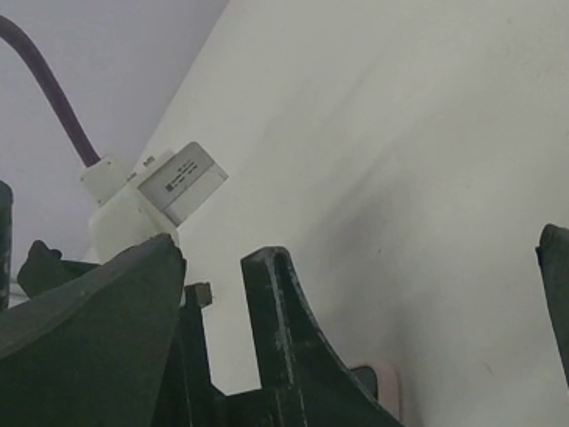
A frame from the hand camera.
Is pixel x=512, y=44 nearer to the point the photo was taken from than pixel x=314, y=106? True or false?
True
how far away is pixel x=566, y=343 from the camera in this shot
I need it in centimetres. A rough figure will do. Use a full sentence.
The camera is separated from pixel x=566, y=343 by 13 cm.
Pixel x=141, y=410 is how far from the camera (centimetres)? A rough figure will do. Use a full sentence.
Along the camera's viewing axis, pixel x=141, y=410 is 13 cm out.
